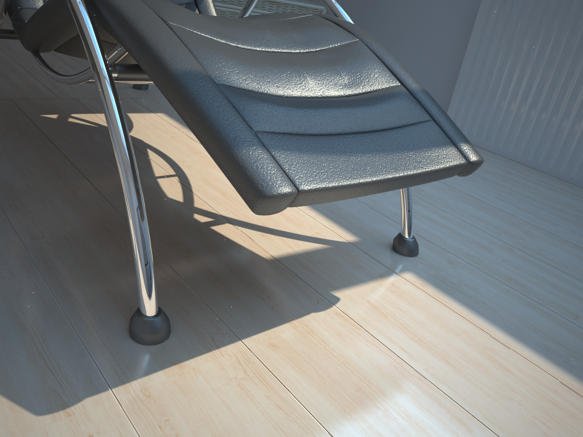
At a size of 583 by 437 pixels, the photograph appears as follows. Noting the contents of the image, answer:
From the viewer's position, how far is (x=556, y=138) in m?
2.31

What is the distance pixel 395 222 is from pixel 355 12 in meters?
2.14

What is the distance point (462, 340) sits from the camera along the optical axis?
3.54 feet

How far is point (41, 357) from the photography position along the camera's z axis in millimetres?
837

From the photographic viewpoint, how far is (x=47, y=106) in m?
2.02

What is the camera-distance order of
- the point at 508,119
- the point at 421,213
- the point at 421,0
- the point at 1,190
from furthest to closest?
the point at 421,0 > the point at 508,119 > the point at 421,213 > the point at 1,190

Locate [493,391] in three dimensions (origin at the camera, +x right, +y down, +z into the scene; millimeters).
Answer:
(379, 326, 948)

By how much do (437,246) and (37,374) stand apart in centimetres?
108

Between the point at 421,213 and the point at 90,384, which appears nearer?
the point at 90,384

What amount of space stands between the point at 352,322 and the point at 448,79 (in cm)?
215

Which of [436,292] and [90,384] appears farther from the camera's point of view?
[436,292]

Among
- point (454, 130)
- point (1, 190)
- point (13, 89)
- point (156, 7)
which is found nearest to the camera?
point (156, 7)

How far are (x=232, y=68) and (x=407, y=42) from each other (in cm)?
233

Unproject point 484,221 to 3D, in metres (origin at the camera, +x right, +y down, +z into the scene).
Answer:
(0.65, 0.01, 1.71)

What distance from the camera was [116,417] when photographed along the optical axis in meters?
0.76

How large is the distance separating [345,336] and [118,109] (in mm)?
613

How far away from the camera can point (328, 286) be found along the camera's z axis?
1.18 metres

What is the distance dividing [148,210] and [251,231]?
0.94 feet

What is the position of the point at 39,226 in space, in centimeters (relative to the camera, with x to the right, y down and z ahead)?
(-60, 2, 120)

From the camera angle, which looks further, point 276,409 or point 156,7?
point 156,7

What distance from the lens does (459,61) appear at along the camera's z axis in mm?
2751

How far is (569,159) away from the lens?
7.51 feet

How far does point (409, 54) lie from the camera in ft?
9.81
